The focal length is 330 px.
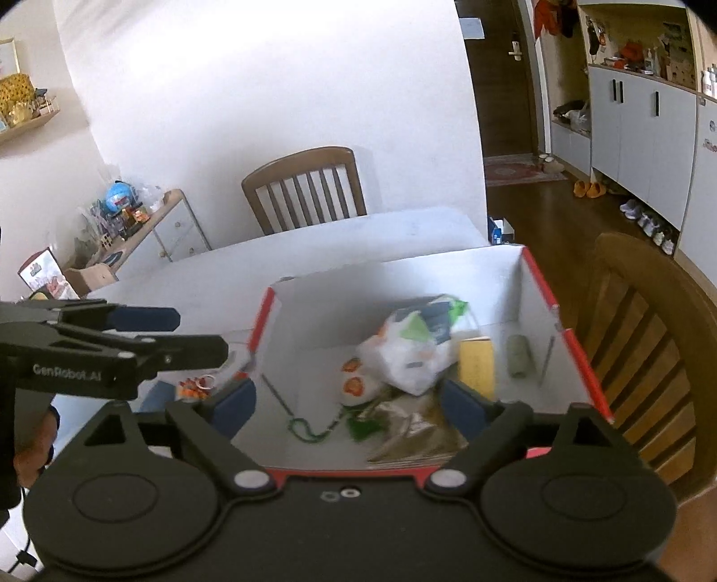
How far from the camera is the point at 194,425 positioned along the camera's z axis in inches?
2.92

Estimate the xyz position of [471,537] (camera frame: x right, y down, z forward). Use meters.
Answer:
(0.019, 0.036, 0.041)

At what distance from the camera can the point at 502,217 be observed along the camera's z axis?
195.1 cm

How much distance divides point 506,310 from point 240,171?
49.25 inches

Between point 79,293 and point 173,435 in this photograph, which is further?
point 79,293

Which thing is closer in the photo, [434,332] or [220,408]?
[220,408]

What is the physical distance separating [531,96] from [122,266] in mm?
3156

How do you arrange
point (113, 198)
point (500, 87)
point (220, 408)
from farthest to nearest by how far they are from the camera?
point (500, 87) > point (113, 198) > point (220, 408)

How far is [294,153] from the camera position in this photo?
121.2 centimetres

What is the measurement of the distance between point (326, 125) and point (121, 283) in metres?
0.92

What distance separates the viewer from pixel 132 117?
3.444 ft

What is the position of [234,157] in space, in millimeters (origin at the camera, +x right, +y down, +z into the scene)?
(-488, -616, 1224)

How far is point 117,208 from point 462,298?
1443 mm

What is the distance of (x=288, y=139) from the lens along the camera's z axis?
1.19 meters

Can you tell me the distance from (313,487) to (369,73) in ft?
4.32

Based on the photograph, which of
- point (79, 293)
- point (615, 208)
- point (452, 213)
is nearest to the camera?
point (452, 213)

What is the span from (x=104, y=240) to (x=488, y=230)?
1.72 m

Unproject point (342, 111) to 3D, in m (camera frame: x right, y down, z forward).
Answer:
(-0.038, -0.744, 1.117)

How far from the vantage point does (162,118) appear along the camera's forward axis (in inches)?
42.42

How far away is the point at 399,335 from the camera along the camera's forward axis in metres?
0.29

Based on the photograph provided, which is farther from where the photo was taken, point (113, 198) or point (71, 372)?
point (113, 198)

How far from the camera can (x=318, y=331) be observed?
402mm

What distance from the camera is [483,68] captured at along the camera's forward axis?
210.3cm
